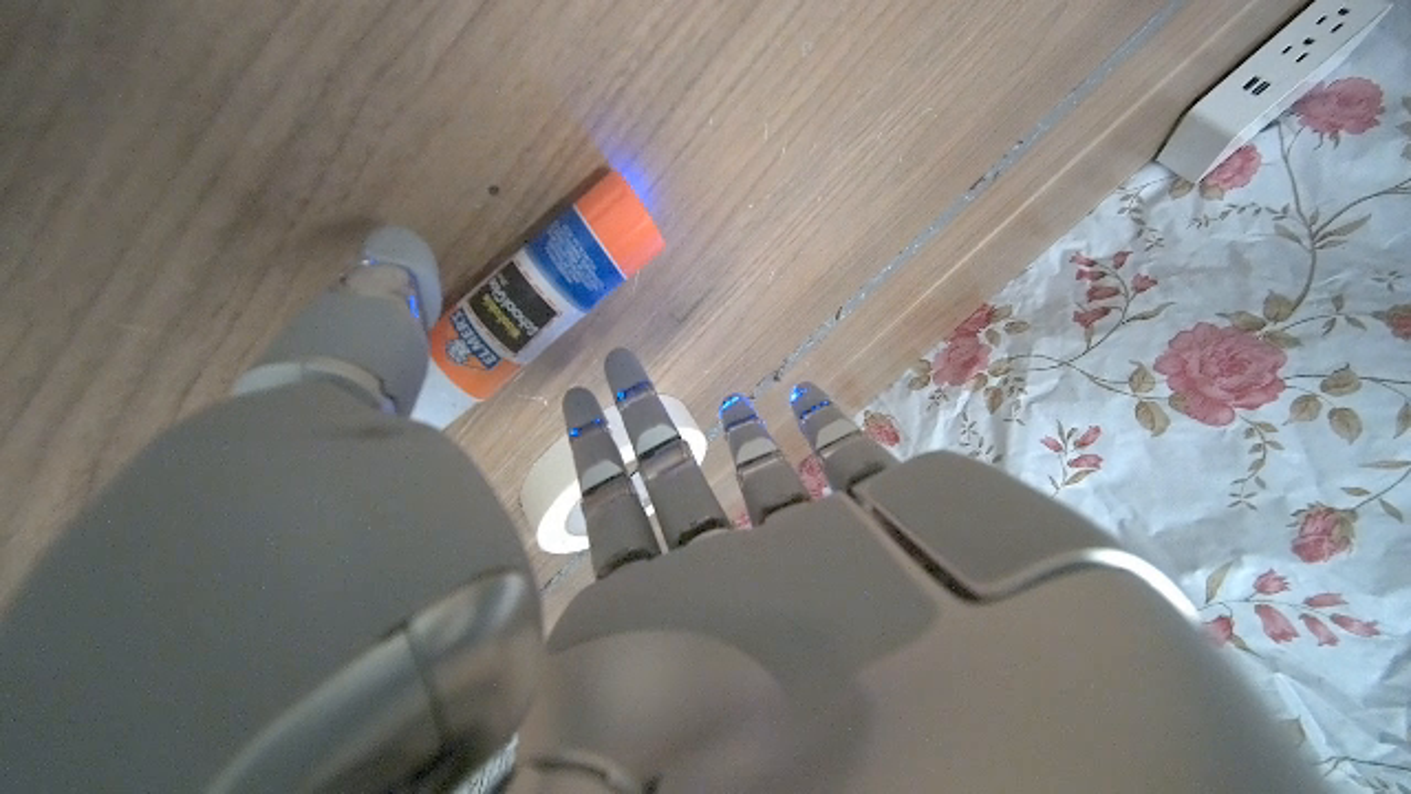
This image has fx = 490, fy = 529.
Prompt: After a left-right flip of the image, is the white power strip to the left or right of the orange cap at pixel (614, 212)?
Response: left

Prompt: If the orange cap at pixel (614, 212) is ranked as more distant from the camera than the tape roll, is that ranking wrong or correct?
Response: wrong

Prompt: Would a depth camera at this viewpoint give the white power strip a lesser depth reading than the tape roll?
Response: no

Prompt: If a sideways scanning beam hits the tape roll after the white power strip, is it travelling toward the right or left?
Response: left

